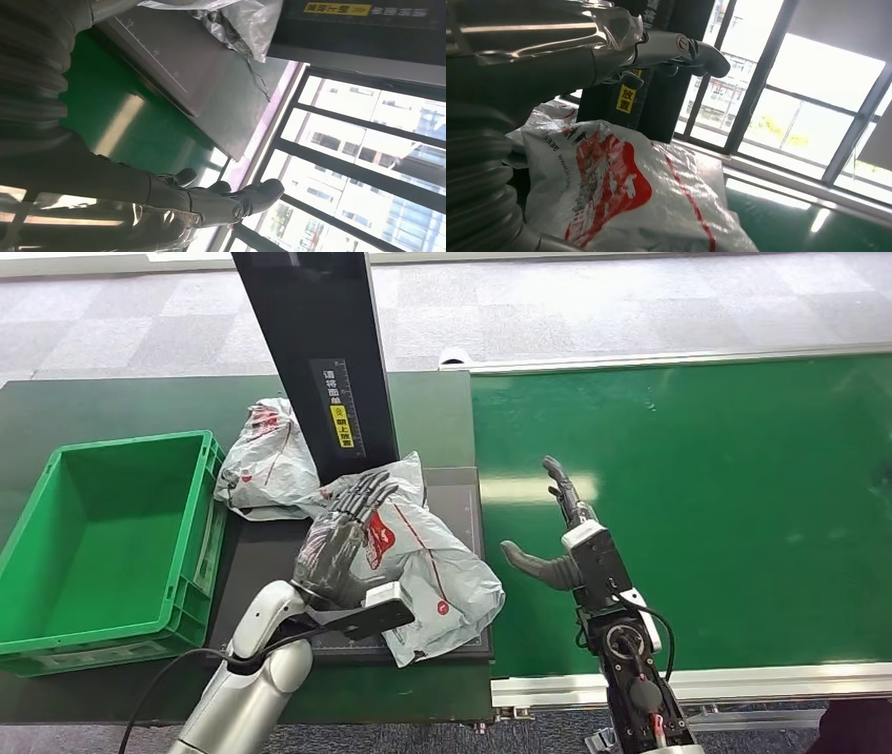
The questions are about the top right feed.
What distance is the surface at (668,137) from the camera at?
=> 0.321 m.
